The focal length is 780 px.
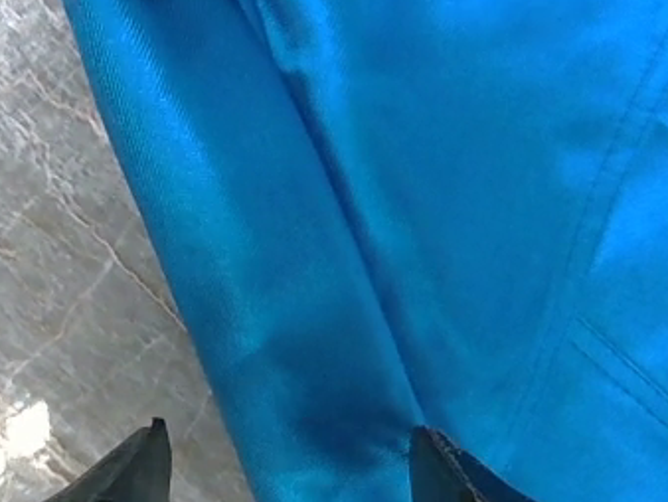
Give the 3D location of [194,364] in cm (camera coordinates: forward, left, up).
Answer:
(16.1, 2.9, -2.4)

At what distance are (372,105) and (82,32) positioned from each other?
56mm

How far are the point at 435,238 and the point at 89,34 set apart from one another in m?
0.077

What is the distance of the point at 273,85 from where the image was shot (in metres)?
0.146

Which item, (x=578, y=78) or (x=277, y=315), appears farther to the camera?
(x=578, y=78)

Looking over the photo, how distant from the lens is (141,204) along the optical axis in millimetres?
138

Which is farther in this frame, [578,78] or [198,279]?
[578,78]

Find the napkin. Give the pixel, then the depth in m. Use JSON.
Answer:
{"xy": [323, 378], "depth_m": 0.148}

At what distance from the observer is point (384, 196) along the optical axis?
159mm

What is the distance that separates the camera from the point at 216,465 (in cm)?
16.5

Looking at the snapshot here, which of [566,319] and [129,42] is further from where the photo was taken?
[566,319]

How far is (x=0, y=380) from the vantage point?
0.152m

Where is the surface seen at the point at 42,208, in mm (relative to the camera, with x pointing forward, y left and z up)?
(149, 57, 8)

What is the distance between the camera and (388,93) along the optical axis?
0.514ft

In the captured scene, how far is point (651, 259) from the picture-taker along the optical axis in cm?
17.9

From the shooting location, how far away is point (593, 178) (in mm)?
170

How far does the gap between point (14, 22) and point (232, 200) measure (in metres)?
0.052

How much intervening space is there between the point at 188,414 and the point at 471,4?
0.329 ft
